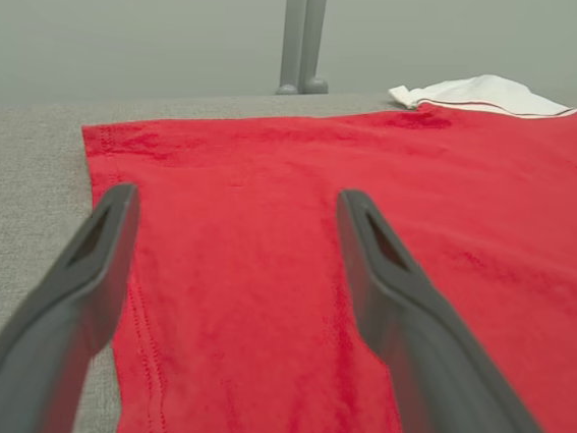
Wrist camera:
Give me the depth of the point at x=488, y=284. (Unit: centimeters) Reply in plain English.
The z-distance from the camera to the point at x=488, y=284 is 25.8 centimeters.
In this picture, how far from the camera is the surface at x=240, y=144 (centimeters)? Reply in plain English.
In this image, the depth of the surface at x=240, y=144 is roughly 34.0 centimeters.
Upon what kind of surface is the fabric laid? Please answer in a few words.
A grey, textured surface
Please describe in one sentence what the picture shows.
Two dark grey gripper fingers extend over a red cloth spread on a grey textured surface, with a white fabric-like item at the cloth's far edge.
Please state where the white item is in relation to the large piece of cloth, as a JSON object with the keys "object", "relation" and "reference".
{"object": "white item", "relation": "next to", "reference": "red cloth"}
